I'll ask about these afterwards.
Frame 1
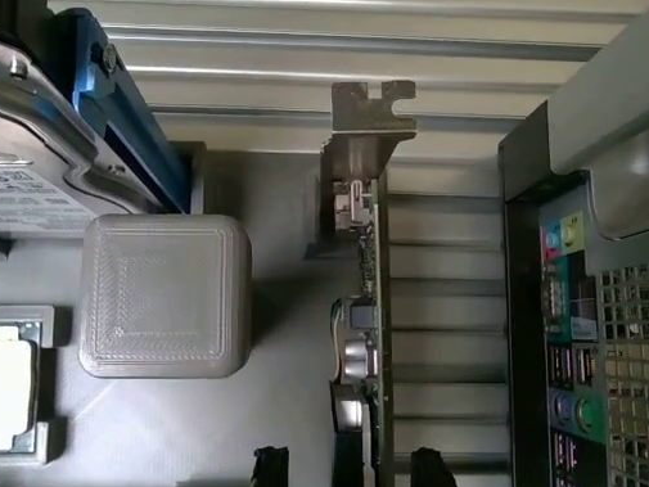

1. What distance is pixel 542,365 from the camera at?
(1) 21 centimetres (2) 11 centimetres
1
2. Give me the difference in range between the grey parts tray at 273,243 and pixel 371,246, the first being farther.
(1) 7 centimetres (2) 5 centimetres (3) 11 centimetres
1
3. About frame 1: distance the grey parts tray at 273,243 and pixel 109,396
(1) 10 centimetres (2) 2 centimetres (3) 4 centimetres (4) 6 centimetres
1
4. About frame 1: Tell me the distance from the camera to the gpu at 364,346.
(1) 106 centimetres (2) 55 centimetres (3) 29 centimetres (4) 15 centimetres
4
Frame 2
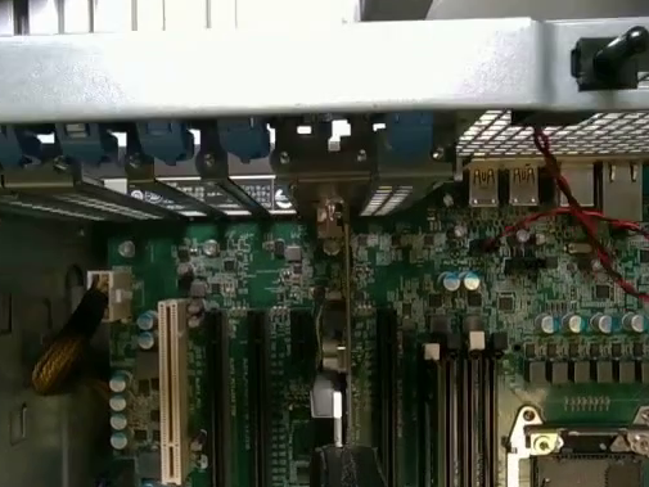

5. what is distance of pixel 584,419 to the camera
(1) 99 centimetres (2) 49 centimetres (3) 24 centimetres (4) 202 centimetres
3
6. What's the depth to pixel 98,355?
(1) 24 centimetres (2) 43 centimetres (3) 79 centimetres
1
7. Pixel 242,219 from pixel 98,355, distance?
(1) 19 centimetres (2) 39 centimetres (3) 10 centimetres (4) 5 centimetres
3
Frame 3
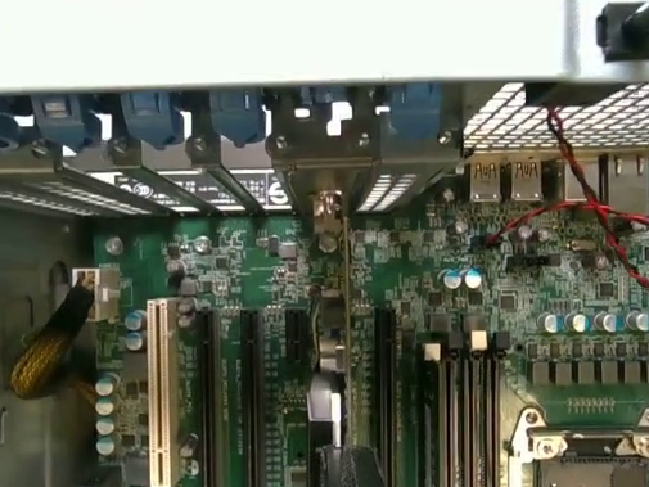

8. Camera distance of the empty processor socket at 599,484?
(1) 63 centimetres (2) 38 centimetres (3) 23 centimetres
3
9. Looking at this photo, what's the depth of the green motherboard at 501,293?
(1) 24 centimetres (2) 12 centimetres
1
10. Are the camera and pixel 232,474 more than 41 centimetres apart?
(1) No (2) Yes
1
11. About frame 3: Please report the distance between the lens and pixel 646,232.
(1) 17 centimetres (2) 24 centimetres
2
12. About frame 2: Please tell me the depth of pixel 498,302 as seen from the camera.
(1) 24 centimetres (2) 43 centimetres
1
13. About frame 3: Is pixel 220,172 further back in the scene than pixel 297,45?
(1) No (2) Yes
2
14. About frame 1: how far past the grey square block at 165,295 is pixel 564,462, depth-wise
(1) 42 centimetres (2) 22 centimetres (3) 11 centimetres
3
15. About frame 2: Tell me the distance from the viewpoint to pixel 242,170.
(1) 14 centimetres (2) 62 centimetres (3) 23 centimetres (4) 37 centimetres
1
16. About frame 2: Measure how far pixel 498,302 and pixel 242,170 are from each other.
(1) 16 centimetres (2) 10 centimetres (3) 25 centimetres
1
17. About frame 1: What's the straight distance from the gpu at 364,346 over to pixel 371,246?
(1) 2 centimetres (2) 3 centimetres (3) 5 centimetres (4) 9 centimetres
2
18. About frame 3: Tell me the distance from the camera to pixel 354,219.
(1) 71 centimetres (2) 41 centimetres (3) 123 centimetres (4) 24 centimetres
4
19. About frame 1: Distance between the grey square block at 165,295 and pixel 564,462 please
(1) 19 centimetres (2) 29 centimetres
1
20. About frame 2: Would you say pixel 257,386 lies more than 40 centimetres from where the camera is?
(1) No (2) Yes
1
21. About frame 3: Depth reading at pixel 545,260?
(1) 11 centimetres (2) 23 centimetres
2
